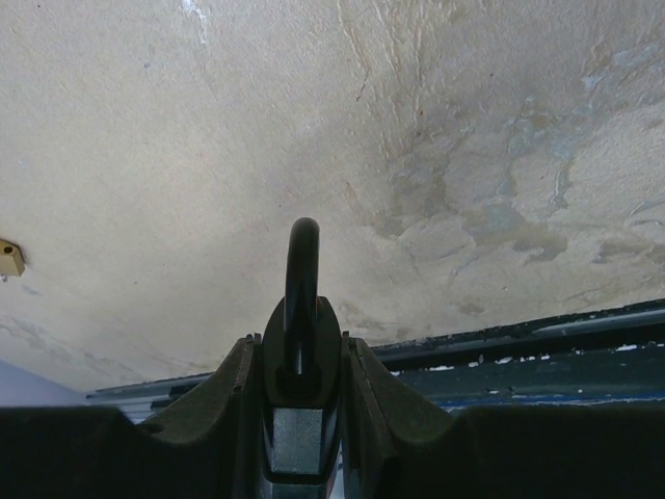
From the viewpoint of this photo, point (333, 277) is 25.9 centimetres away.
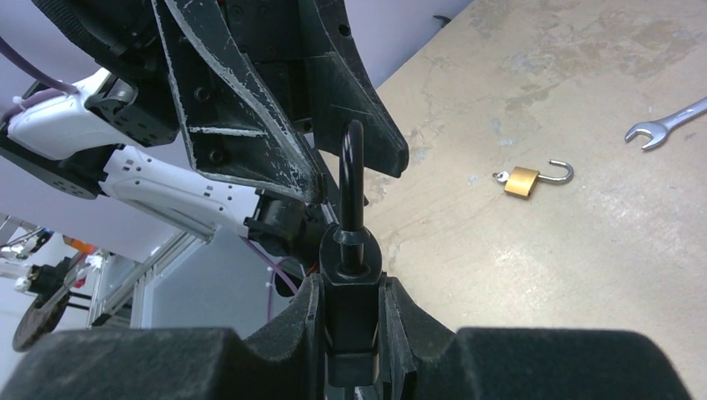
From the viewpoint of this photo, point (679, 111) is 39.0 centimetres away.
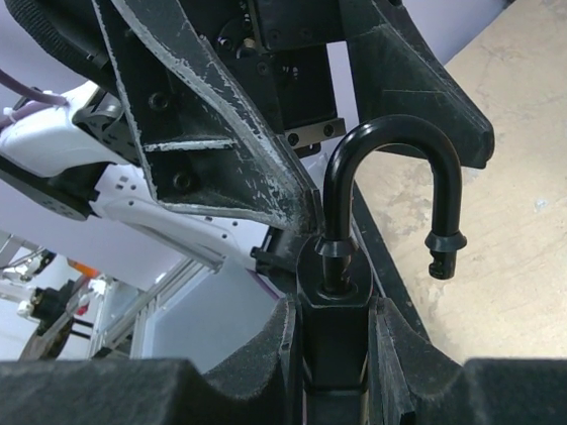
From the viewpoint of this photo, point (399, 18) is 16.8 centimetres away.
